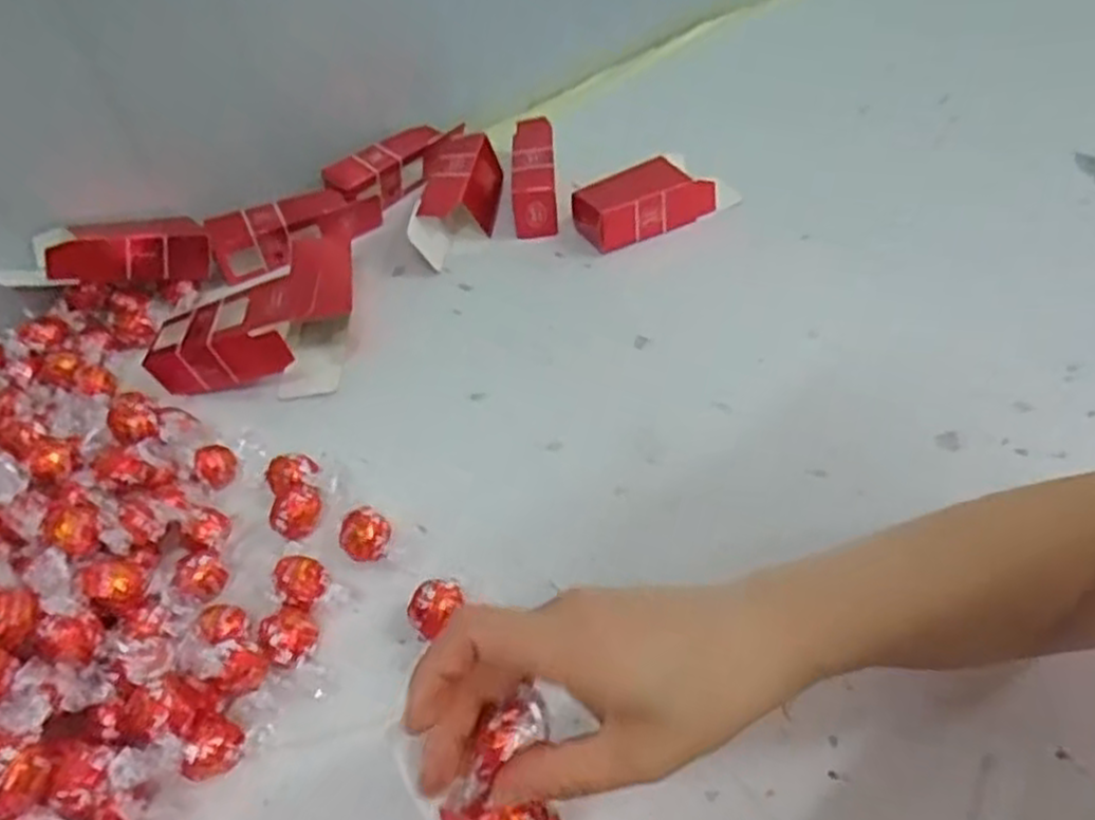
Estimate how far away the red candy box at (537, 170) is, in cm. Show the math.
Endpoints: (530, 118), (536, 238)
True span ≈ 10.4 cm
Span in pixels = √((536 - 530)² + (238 - 118)²) = 120 px
Focal length ≈ 810 px
Depth = focal length · true span / span in pixels = 810 · 10.4 / 120 = 70.2 cm
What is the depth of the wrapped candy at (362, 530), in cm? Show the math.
Endpoints: (365, 506), (365, 562)
True span ≈ 3.3 cm
Span in pixels = 562 - 506 = 56 px
Depth = focal length · true span / span in pixels = 810 · 3.3 / 56 = 47.7 cm
